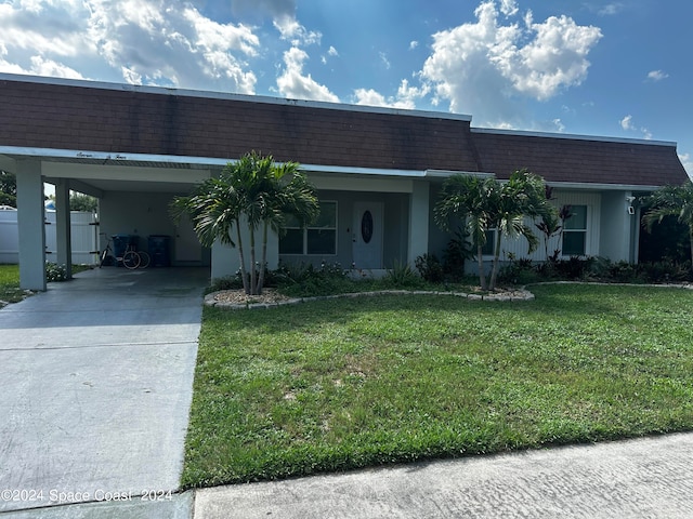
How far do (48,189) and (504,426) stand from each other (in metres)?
33.9

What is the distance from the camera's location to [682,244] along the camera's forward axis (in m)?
12.2

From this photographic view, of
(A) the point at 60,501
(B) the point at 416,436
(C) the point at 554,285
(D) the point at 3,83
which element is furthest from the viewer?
(C) the point at 554,285

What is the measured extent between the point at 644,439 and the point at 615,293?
23.5 ft

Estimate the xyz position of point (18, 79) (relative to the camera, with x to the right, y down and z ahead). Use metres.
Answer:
(-6.51, -3.58, 8.64)

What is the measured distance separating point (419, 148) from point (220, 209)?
5.21 meters

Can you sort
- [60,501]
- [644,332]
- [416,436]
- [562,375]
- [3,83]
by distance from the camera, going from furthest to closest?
[3,83] → [644,332] → [562,375] → [416,436] → [60,501]

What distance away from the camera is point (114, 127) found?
8.80 m

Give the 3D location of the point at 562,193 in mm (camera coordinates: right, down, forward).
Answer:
(6383, -1968, 12852)

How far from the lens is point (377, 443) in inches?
120

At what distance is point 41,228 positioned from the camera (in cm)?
887

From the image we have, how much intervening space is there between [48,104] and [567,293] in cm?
1140

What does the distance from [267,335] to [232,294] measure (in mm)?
2961

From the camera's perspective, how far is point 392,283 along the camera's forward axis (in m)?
9.64

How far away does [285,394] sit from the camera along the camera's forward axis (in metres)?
3.90

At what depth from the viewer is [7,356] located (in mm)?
4961

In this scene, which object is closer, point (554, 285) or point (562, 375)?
point (562, 375)

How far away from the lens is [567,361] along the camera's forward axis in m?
4.86

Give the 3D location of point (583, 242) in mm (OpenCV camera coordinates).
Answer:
(7123, -505, 13094)

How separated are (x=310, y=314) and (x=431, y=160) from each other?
5367 millimetres

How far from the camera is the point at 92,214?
1599 centimetres

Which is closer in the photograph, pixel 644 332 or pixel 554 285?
pixel 644 332

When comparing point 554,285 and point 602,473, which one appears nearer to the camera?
point 602,473
